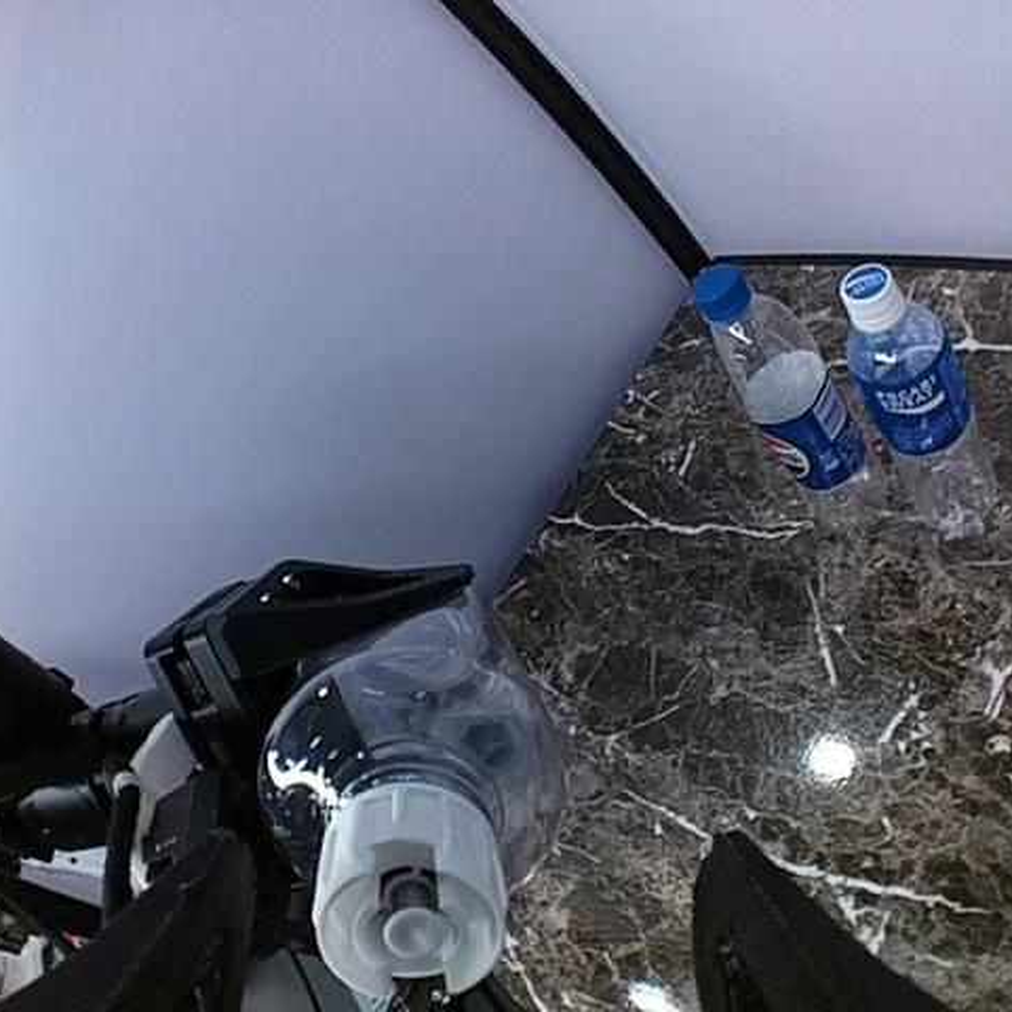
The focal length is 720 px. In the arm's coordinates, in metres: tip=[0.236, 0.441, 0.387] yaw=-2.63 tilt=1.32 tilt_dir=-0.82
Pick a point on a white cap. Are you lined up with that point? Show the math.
White cap: at (412, 890)
Spot straight below the gripper: (931, 956)
Offset right in the image ≈ -0.016 m
Offset up in the image ≈ 0.001 m
Image right, in the arm's axes = (cos(yaw), sin(yaw)) = (cos(-2.63), sin(-2.63)) = (-0.872, -0.490)
Image up, in the arm's axes = (-sin(yaw), cos(yaw)) = (0.490, -0.872)
Move = offset right × image right + offset up × image up = -0.016 × (-0.872, -0.490) + 0.001 × (0.490, -0.872) = (0.014, 0.007) m
Goal = tip + move = (0.236, 0.441) + (0.014, 0.007) = (0.250, 0.448) m
Distance to move = √(0.014² + 0.007²) = 0.016 m
Lined up (within 0.02 m)? 0.016 < 0.02, so yes
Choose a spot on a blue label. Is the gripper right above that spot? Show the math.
Blue label: at (819, 443)
Spot straight below the gripper: (931, 956)
Offset right in the image ≈ 0.048 m (measured parallel to the ground, though from here the point appears left of the landing spot)
Offset up in the image ≈ 0.288 m
Image right, in the arm's axes = (cos(yaw), sin(yaw)) = (cos(-2.63), sin(-2.63)) = (-0.872, -0.490)
Image up, in the arm's axes = (-sin(yaw), cos(yaw)) = (0.490, -0.872)
Move = offset right × image right + offset up × image up = 0.048 × (-0.872, -0.490) + 0.288 × (0.490, -0.872) = (0.099, -0.275) m
Goal = tip + move = (0.236, 0.441) + (0.099, -0.275) = (0.335, 0.166) m
Distance to move = √(0.099² + (-0.275)²) = 0.292 m
Lined up (within 0.02 m)? 0.292 ≥ 0.02, so no
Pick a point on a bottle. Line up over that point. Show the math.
Bottle: at (903, 359)
Spot straight below the gripper: (931, 956)
Offset right in the image ≈ 0.115 m (measured parallel to the ground, though from here the point appears left of the landing spot)
Offset up in the image ≈ 0.258 m
Image right, in the arm's axes = (cos(yaw), sin(yaw)) = (cos(-2.63), sin(-2.63)) = (-0.872, -0.490)
Image up, in the arm's axes = (-sin(yaw), cos(yaw)) = (0.490, -0.872)
Move = offset right × image right + offset up × image up = 0.115 × (-0.872, -0.490) + 0.258 × (0.490, -0.872) = (0.026, -0.281) m
Goal = tip + move = (0.236, 0.441) + (0.026, -0.281) = (0.262, 0.160) m
Distance to move = √(0.026² + (-0.281)²) = 0.282 m
Lined up already (within 0.02 m)? 0.282 ≥ 0.02, so no
